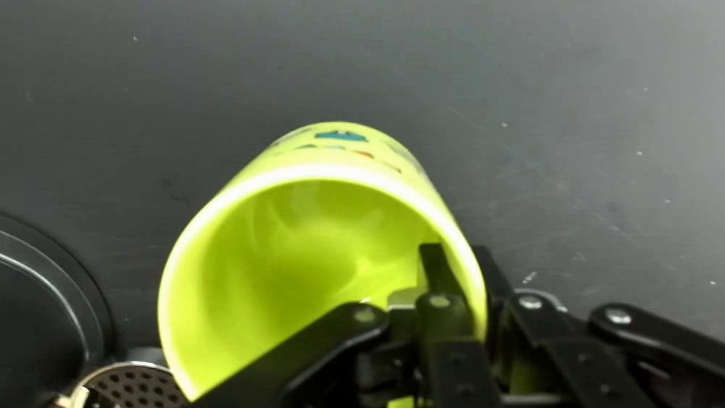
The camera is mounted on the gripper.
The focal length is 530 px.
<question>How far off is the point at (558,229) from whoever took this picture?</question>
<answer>About 10.6 in</answer>
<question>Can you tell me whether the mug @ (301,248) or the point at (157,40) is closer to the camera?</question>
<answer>The mug @ (301,248)</answer>
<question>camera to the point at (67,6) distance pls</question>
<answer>About 10.2 in</answer>
